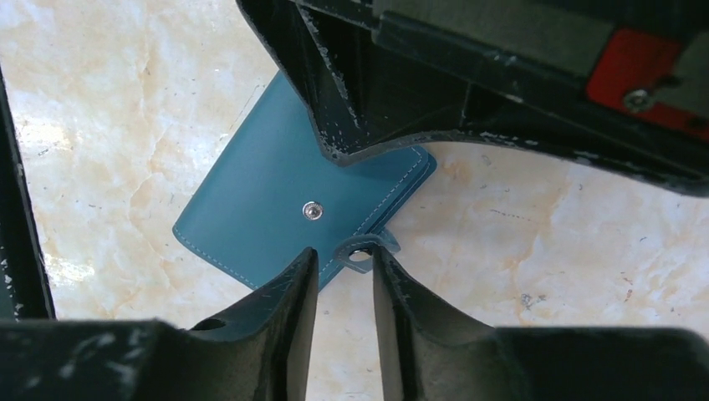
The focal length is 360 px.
The wallet located at (279, 202) sideways from the fingers: how far?
1) 2.9 centimetres to the left
2) 2.9 centimetres to the right
1
How far must the jaws travel forward to reach the level of the wallet located at (279, 202), in cm?
2.4 centimetres
